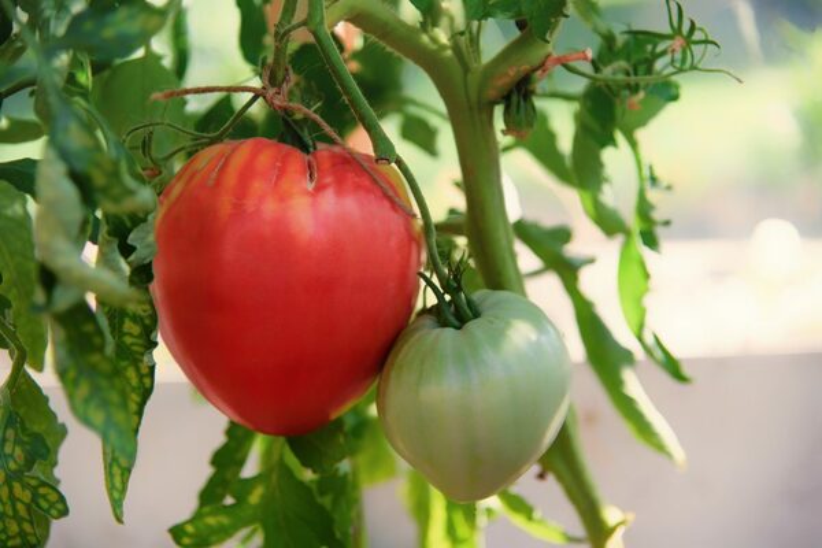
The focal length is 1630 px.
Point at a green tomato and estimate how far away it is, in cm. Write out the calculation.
Pixel: (476, 395)
Edges: (418, 469), (541, 313)
Size in the image = √((541 − 418)² + (469 − 313)²) = 199 px
Real size ≈ 6.7 cm
Distance from the camera = focal length × real size / size in the image = 1630 × 6.7 / 199 = 54.9 cm
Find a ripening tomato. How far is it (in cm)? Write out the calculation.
Pixel: (284, 278)
Edges: (278, 144), (287, 434)
Size in the image = √((287 − 278)² + (434 − 144)²) = 290 px
Real size ≈ 10.0 cm
Distance from the camera = focal length × real size / size in the image = 1630 × 10.0 / 290 = 56.2 cm
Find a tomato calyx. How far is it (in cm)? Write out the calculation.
Pixel: (452, 297)
Edges: (448, 263), (459, 328)
Size in the image = √((459 − 448)² + (328 − 263)²) = 66 px
Real size ≈ 2.3 cm
Distance from the camera = focal length × real size / size in the image = 1630 × 2.3 / 66 = 56.8 cm
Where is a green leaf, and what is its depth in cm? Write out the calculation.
Pixel: (130, 367)
Edges: (103, 228), (119, 521)
Size in the image = √((119 − 103)² + (521 − 228)²) = 293 px
Real size ≈ 9.7 cm
Distance from the camera = focal length × real size / size in the image = 1630 × 9.7 / 293 = 54.0 cm
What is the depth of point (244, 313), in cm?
55.8
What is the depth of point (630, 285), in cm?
72.1
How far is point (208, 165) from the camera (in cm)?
57.2
